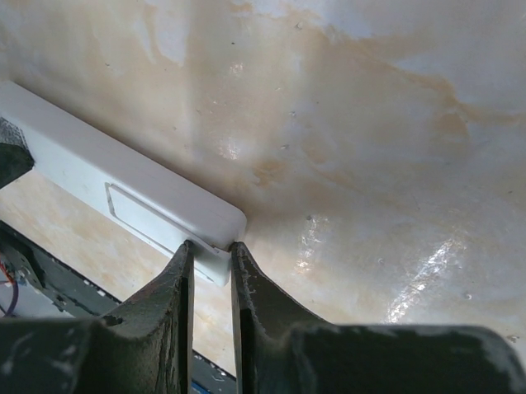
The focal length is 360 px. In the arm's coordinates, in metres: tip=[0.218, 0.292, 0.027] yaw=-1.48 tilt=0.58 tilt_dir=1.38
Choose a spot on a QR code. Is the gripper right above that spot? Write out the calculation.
QR code: at (8, 133)
Going straight down, the gripper lands at: (214, 247)
Error right in the image ≈ -0.119 m
Error up in the image ≈ 0.020 m
Image right, in the arm's axes = (cos(yaw), sin(yaw)) = (cos(-1.48), sin(-1.48)) = (0.091, -0.996)
Image up, in the arm's axes = (-sin(yaw), cos(yaw)) = (0.996, 0.091)
Move = error right · image right + error up · image up = -0.119 · (0.091, -0.996) + 0.020 · (0.996, 0.091) = (0.009, 0.120) m
Goal = tip + move = (0.218, 0.292) + (0.009, 0.120) = (0.227, 0.412) m
Distance to move = √(0.009² + 0.120²) = 0.120 m
Lined up (within 0.02 m)? 0.120 ≥ 0.02, so no
